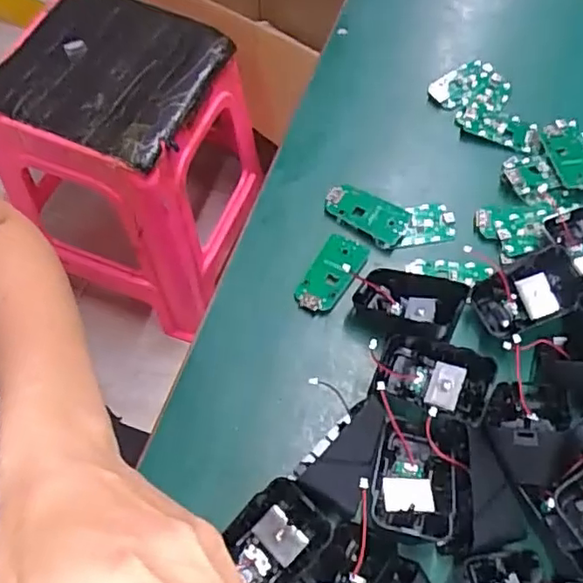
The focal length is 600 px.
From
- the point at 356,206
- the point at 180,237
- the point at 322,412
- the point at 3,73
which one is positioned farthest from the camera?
the point at 180,237

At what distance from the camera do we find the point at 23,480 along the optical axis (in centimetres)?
22.1

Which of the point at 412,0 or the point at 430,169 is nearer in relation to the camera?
the point at 430,169

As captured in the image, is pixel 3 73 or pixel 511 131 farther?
pixel 3 73

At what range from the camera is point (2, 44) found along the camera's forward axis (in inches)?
63.17

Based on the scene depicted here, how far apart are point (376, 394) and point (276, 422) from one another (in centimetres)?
6.6

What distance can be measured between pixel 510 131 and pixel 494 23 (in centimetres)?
18.1

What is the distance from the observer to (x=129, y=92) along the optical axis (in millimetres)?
862

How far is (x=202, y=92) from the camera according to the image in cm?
88.3

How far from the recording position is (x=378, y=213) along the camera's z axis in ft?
1.461

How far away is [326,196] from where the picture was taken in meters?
0.453

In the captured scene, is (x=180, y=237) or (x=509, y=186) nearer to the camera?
(x=509, y=186)

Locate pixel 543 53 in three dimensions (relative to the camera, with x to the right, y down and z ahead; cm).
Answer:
(25.4, -24.0, 60.7)

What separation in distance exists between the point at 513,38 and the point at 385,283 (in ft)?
1.165

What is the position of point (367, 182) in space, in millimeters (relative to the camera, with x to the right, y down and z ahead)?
(59, -84, 465)

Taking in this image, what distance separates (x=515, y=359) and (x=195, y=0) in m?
0.918

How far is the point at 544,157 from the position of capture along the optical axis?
0.479 m

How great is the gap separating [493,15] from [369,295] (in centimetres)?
36.4

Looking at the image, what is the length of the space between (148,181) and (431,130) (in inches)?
17.53

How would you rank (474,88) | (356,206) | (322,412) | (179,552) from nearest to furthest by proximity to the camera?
(179,552), (322,412), (356,206), (474,88)

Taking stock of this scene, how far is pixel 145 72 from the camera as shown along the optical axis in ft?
2.841

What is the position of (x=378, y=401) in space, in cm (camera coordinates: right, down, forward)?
(5.2, 6.6, 36.0)

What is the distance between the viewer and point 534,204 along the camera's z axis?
46.0 centimetres
